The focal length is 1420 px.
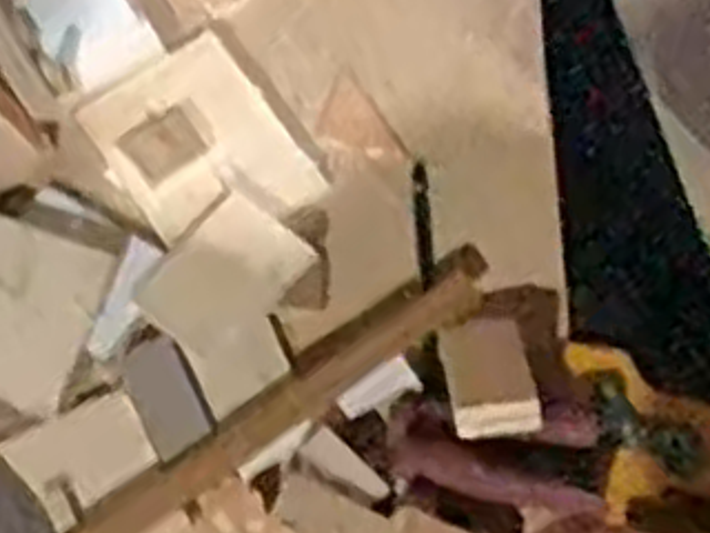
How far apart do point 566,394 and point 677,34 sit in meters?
1.152

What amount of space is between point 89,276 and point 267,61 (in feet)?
0.547

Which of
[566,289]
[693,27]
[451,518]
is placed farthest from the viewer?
[693,27]

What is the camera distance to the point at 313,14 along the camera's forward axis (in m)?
0.798

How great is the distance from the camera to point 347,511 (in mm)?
662

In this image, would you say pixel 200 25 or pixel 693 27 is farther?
pixel 693 27

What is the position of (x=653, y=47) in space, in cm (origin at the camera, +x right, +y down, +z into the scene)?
(37.0, -27.2, 177.5)

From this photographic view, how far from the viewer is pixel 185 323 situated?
2.311 feet

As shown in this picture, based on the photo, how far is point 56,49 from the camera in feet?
2.501

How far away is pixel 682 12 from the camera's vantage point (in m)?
1.755

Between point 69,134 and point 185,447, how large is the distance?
7.09 inches

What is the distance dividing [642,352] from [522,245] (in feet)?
0.264

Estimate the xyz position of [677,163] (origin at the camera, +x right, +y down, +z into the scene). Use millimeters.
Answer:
(172, -55, 768)

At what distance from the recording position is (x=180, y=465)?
68.6cm

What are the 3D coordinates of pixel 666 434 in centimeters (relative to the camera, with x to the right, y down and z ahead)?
(14.8, 8.0, 69.0)

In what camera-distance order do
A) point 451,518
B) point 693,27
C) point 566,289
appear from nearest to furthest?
point 451,518
point 566,289
point 693,27

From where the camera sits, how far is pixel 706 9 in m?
1.738

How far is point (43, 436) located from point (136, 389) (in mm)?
50

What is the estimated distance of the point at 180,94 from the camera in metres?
0.751

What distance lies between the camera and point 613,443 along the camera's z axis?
2.243 feet

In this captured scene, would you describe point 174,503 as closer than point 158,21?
Yes

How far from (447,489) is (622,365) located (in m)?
0.114
